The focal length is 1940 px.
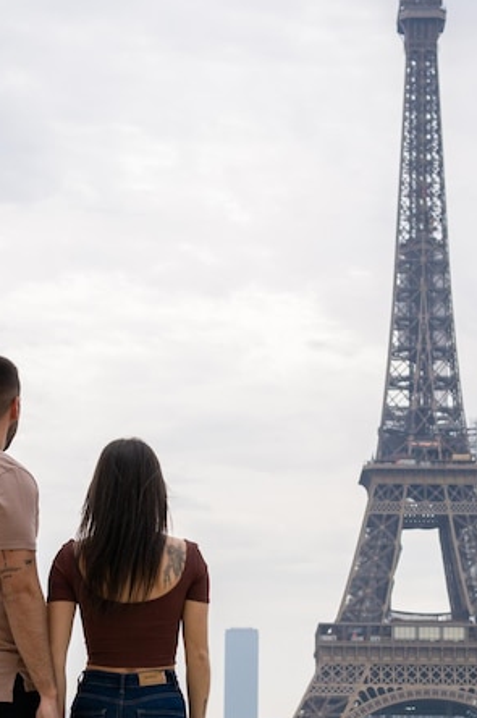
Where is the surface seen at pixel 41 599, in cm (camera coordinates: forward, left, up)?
(765, 78, -95)

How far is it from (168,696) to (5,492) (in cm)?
103

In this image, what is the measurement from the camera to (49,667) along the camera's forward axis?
299 inches

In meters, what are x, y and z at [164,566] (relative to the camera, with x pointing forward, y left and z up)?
(7.83, 0.30, -0.84)

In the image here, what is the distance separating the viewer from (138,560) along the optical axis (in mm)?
7779

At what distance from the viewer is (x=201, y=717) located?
26.6ft

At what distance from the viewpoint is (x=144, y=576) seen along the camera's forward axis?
25.5 feet

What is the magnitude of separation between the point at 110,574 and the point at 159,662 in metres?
0.40

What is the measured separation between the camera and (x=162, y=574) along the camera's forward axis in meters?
7.82

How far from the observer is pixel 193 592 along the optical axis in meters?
7.88

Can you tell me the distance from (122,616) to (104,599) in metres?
0.10

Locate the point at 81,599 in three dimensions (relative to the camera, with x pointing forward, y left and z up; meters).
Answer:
(7.82, 0.63, -0.97)

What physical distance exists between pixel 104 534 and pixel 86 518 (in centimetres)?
15

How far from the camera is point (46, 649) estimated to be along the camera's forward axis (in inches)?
299

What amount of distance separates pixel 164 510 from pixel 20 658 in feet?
2.71

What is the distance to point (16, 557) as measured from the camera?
7576 millimetres

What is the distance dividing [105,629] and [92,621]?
0.21ft

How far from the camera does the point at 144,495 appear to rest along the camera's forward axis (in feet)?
25.7
